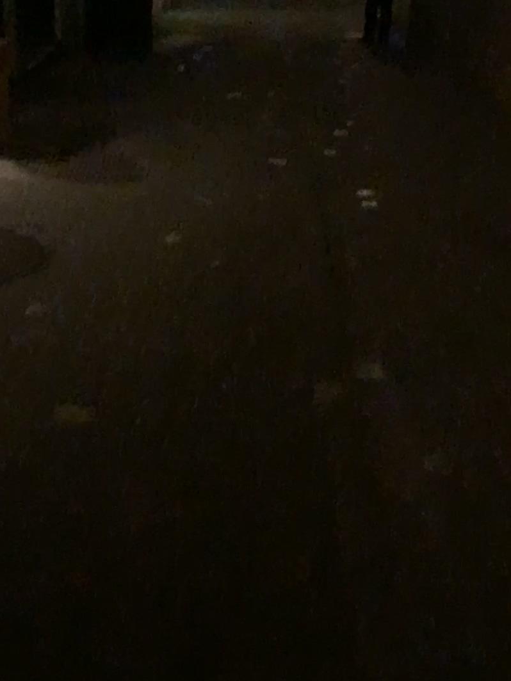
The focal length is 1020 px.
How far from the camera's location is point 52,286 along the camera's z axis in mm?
3727

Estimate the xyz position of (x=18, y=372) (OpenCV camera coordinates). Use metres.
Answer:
(-0.70, 0.09, 3.06)

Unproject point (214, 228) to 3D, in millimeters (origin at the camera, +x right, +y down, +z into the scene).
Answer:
(-176, -487, 4443)

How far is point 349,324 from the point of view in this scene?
3.51 meters

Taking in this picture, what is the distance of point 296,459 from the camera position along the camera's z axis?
269 cm

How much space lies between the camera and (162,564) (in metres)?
2.24

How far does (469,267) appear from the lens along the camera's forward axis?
4030 millimetres

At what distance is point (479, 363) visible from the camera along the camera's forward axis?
3226mm

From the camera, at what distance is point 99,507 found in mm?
2433

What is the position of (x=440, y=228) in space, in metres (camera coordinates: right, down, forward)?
(0.82, -0.50, 4.49)

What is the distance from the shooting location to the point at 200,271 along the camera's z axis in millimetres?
3924

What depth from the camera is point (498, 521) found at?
2432 mm
